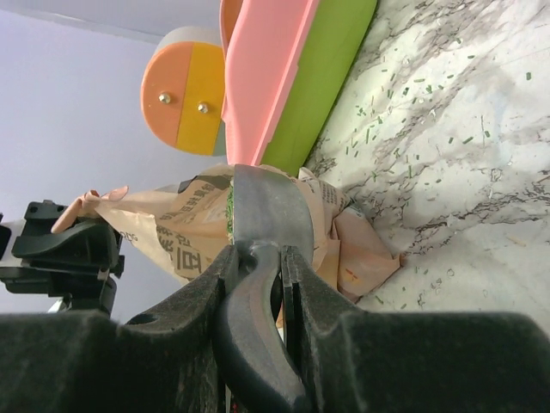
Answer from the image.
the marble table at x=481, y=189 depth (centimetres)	22.1
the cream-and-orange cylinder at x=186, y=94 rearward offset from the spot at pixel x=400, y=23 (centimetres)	32.6
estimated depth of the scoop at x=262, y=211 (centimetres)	15.9
